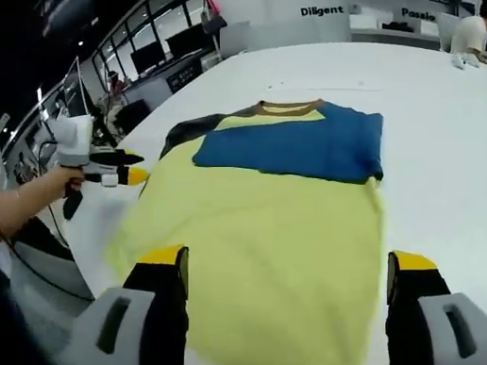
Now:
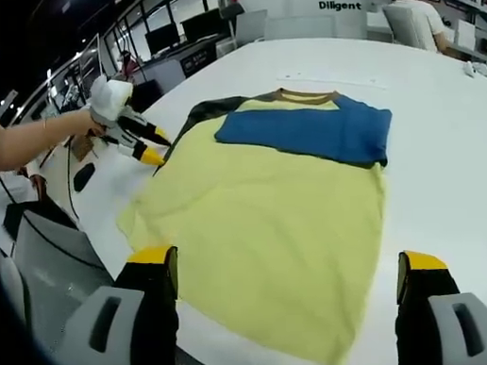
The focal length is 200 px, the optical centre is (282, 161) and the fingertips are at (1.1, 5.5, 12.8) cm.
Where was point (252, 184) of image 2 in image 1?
[232, 212]
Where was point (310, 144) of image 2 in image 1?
[294, 162]
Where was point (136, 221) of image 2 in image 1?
[119, 255]
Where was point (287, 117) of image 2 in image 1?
[268, 133]
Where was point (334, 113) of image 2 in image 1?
[319, 123]
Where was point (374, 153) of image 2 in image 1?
[367, 166]
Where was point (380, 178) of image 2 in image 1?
[376, 195]
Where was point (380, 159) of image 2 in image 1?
[375, 173]
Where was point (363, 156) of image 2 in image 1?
[355, 170]
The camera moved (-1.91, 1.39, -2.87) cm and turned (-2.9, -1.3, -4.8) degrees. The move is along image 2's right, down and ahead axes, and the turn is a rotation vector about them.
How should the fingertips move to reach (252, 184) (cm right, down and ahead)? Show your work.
In image 1: (232, 212)
Lens distortion: too large to triangulate
Depth by eye ≈ 26.2 cm
Right of the camera = (x − centre x) × depth / focal length = (252 − 282) × 26.2 / 200 = -3.9 cm
Down from the camera = (y − centre y) × depth / focal length = (184 − 161) × 26.2 / 200 = 3.0 cm
Offset = (right, down, depth) − fingertips = (-3.9, 3.0, 26.2) − (1.1, 5.5, 12.8) = (-5.0, -2.5, 13.4) cm
Between the fingers? no
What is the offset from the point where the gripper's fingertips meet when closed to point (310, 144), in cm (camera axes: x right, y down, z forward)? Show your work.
In image 1: (294, 162)
Lens distortion: too large to triangulate
Depth by eye ≈ 29.5 cm
Right of the camera = (x − centre x) × depth / focal length = (310 − 282) × 29.5 / 200 = 4.1 cm
Down from the camera = (y − centre y) × depth / focal length = (144 − 161) × 29.5 / 200 = -2.5 cm
Offset = (right, down, depth) − fingertips = (4.1, -2.5, 29.5) − (1.1, 5.5, 12.8) = (3.0, -8.0, 16.7) cm
Between the fingers? no
